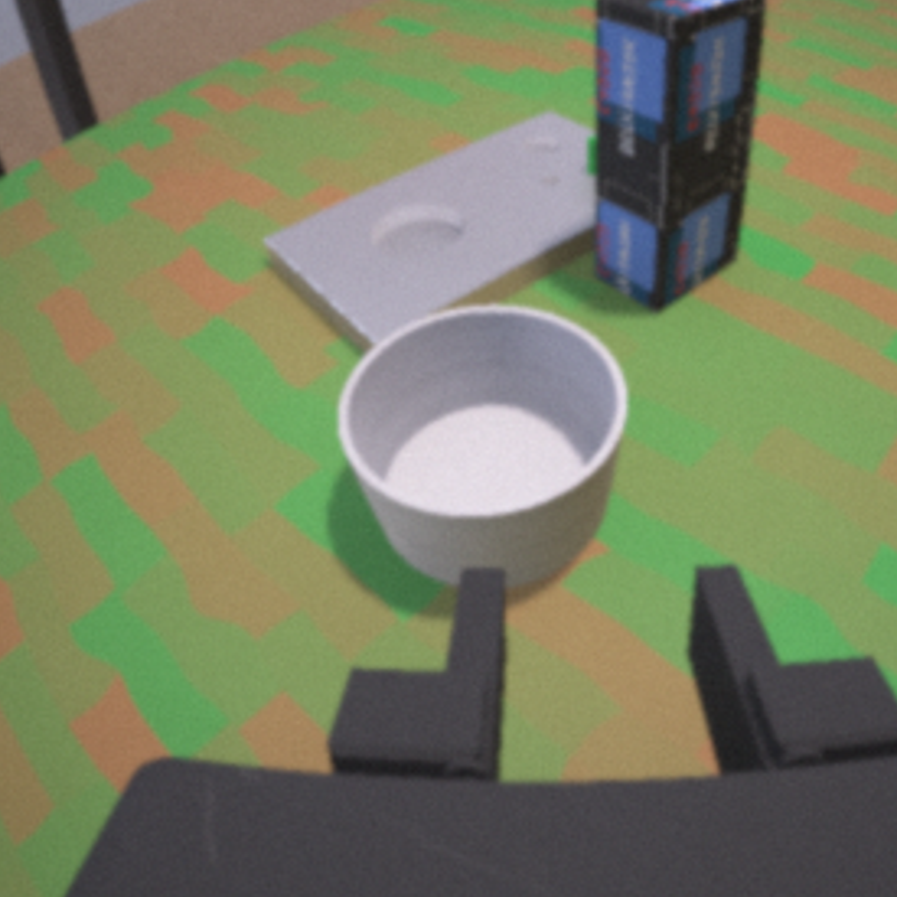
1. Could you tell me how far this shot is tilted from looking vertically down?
42 degrees
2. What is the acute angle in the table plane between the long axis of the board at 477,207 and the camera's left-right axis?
36 degrees
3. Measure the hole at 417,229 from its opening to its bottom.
0.8 centimeters
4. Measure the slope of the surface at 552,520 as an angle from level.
85 degrees
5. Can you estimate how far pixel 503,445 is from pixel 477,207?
11.9 centimeters
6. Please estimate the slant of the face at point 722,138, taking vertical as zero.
0 degrees
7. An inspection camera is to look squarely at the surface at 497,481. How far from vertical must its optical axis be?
0 degrees
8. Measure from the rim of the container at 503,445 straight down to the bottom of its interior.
3.6 centimeters
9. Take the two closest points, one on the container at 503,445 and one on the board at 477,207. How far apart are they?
3.1 centimeters
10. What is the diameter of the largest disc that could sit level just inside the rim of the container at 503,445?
7.0 centimeters
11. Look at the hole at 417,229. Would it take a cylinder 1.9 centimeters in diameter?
Yes
